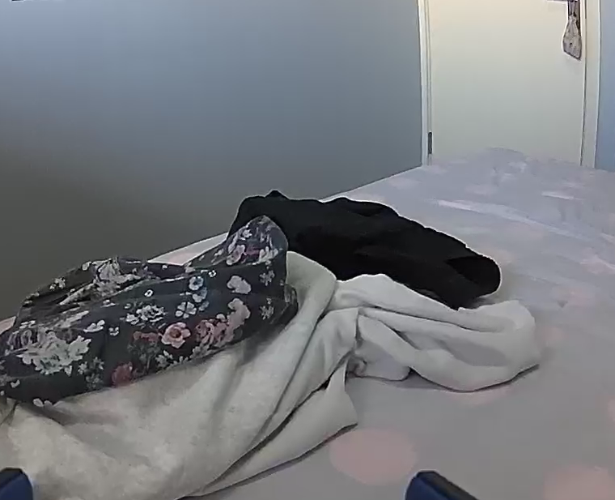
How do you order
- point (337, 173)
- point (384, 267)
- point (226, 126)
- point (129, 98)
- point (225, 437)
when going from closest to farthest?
point (225, 437) → point (384, 267) → point (129, 98) → point (226, 126) → point (337, 173)

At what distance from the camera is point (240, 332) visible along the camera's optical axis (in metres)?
0.483

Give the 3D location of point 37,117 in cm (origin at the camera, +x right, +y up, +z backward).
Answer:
(-72.4, 38.2, -150.8)

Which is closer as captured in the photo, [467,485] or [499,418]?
[467,485]

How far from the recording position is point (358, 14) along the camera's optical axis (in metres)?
2.381

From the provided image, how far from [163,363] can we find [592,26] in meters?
2.431

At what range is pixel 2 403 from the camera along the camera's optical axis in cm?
38.9

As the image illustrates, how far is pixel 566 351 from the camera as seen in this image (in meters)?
0.649

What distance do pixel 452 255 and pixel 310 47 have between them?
5.442 ft

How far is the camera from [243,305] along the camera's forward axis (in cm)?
48.6

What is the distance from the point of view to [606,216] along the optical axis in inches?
44.25

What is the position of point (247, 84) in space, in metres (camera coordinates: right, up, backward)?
(-0.196, 0.574, -2.028)

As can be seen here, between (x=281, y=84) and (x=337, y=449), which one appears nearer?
(x=337, y=449)

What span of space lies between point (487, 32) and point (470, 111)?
39.2 centimetres

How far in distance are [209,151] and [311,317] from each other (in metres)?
1.512

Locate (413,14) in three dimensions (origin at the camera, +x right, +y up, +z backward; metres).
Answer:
(0.521, 1.112, -2.665)

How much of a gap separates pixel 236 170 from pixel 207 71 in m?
0.367

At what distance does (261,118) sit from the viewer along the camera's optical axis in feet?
6.929

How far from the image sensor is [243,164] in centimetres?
210.1

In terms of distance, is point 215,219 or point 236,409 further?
point 215,219

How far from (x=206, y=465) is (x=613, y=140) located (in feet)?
7.934

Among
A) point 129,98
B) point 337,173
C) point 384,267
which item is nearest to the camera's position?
point 384,267

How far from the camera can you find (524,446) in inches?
19.44
